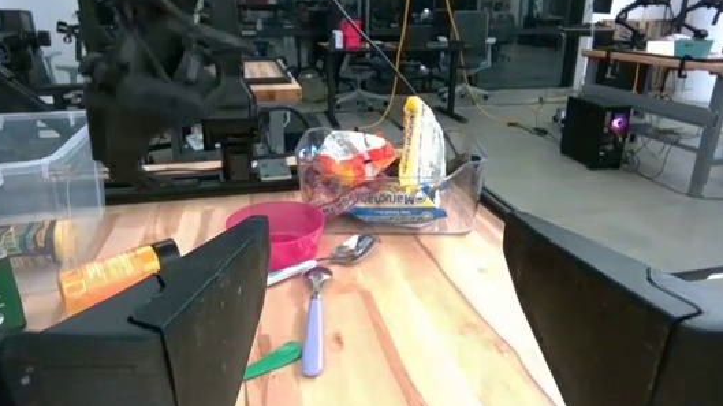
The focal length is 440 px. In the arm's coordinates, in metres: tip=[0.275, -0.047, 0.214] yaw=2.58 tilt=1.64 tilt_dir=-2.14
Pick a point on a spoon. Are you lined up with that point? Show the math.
Spoon: at (319, 274)
Where the gripper would land if it went straight down: below the image
Error right in the image ≈ -0.059 m
Error up in the image ≈ 0.338 m
Image right, in the arm's axes = (cos(yaw), sin(yaw)) = (cos(2.58), sin(2.58)) = (-0.846, 0.533)
Image up, in the arm's axes = (-sin(yaw), cos(yaw)) = (-0.533, -0.846)
Move = error right × image right + error up × image up = -0.059 × (-0.846, 0.533) + 0.338 × (-0.533, -0.846) = (-0.130, -0.317) m
Target = tip + move = (0.275, -0.047) + (-0.130, -0.317) = (0.145, -0.364) m
Distance to move = √((-0.130)² + (-0.317)²) = 0.343 m
Lined up (within 0.02 m)? 0.343 ≥ 0.02, so no
